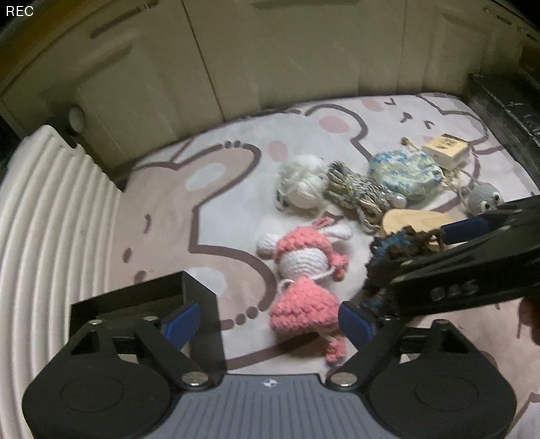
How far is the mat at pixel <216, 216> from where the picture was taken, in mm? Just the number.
309
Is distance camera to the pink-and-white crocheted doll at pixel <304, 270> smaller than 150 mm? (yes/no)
No.
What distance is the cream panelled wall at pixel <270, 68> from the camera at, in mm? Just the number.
333
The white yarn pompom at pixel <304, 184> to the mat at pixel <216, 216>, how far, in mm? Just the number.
117
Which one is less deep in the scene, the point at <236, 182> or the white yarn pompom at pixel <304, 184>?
white yarn pompom at pixel <304, 184>
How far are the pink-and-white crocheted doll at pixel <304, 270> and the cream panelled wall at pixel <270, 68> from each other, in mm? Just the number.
326
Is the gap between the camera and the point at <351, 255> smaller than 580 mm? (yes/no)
Yes.
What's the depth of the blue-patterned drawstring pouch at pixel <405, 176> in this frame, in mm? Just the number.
261
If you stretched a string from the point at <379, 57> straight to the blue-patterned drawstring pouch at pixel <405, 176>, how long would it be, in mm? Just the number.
259
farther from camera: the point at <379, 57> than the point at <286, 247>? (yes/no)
Yes.
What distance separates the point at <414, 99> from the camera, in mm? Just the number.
381
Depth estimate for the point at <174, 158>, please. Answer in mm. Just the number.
381
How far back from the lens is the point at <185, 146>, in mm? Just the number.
389
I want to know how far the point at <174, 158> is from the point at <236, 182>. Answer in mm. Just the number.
136
